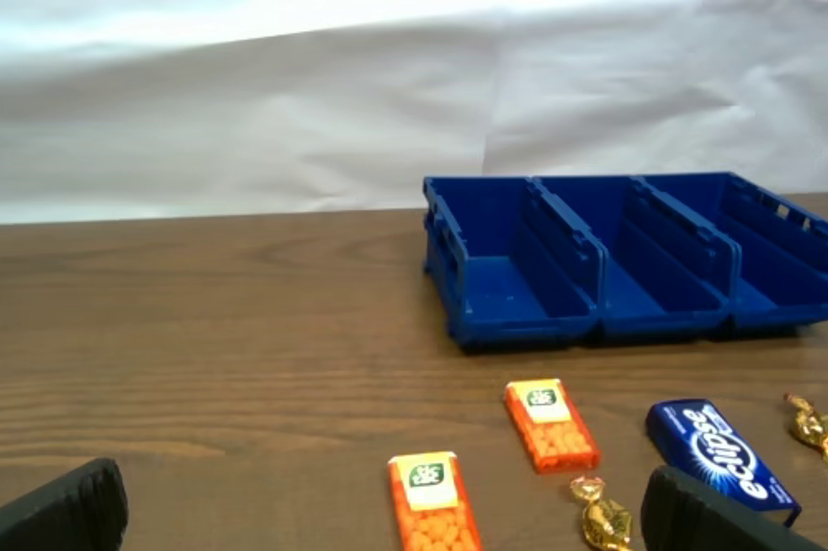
**Question:** Along the gripper's forward direction, how far do the fingertips have left to the blue tray near <573, 257>?
A) 306 mm
B) 204 mm
**Answer:** A

**Question:** Left or right of the gripper: the orange box near <434, 512>?
A) left
B) right
**Answer:** B

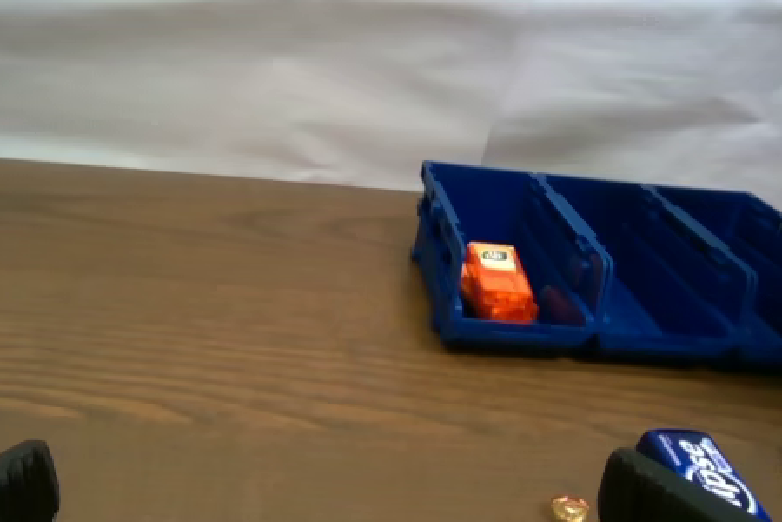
**Question:** Along the gripper's forward direction, how far do the fingertips have left to the orange candy near <496, 289>?
A) 278 mm
B) 593 mm
C) 407 mm
D) 866 mm
**Answer:** A

**Question:** Left or right of the gripper: the blue mint box near <685, 451>?
A) right
B) left
**Answer:** A

